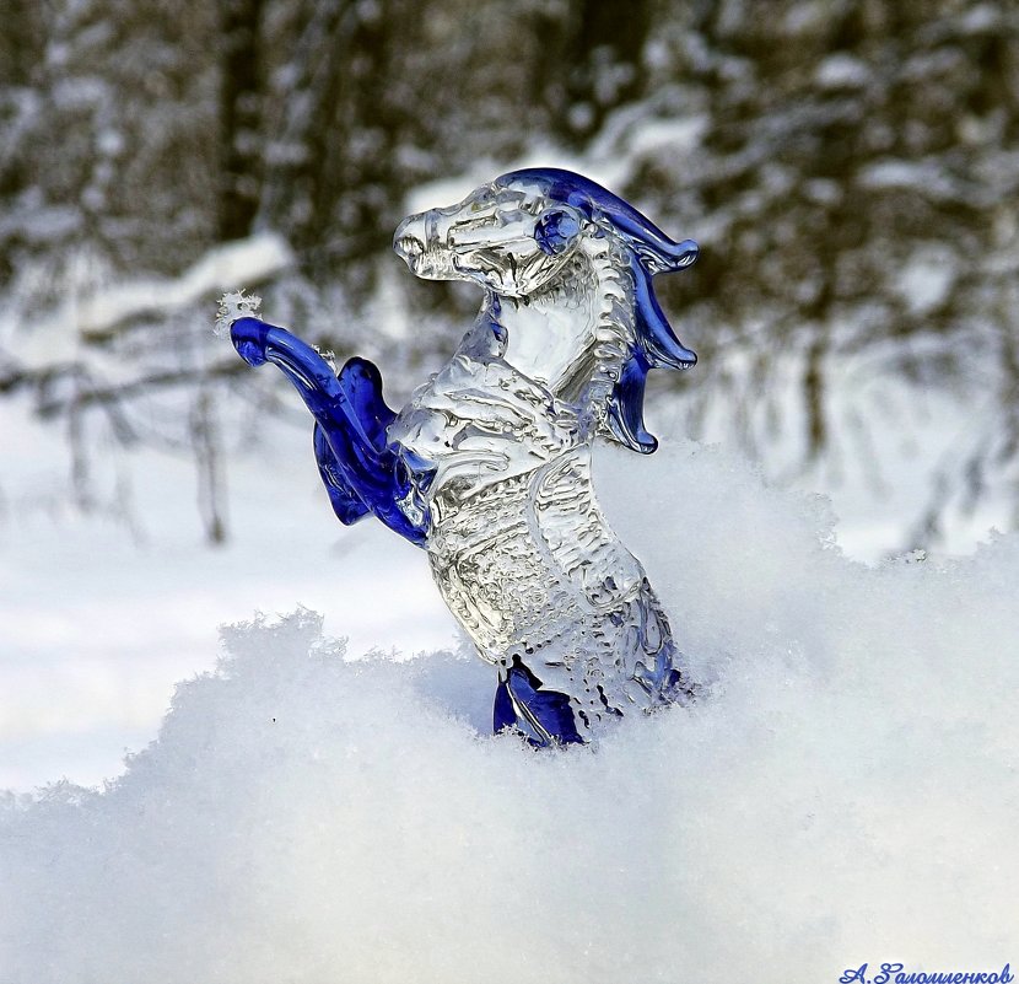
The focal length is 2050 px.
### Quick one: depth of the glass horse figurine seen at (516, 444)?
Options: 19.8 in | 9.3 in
9.3 in

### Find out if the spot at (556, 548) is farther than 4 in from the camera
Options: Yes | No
Yes

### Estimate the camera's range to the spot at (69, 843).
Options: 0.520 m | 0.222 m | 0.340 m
0.222 m

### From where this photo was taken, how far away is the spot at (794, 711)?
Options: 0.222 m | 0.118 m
0.222 m

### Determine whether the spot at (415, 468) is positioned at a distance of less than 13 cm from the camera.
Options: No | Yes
No

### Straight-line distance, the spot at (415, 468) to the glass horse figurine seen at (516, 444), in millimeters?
12 mm

